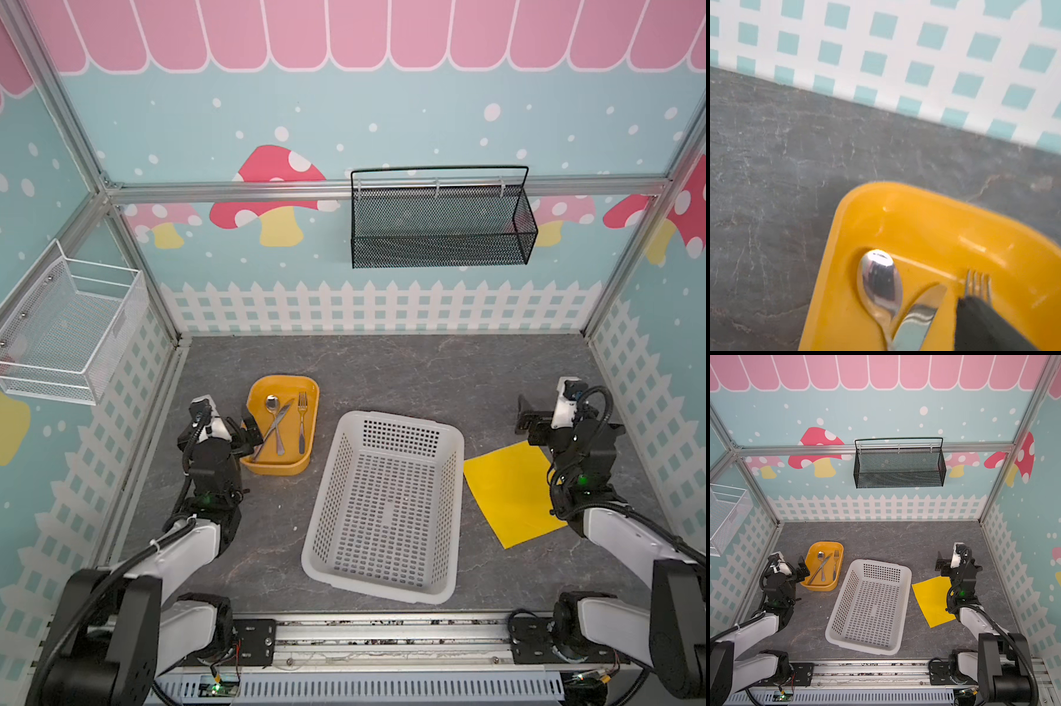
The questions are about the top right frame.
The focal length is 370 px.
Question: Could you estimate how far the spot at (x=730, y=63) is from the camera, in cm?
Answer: 50.4 cm from the camera.

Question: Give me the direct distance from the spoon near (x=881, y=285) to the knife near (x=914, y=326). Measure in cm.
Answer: About 3.4 cm.

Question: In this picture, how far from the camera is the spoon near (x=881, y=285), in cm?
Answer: It's roughly 30.2 cm from the lens.

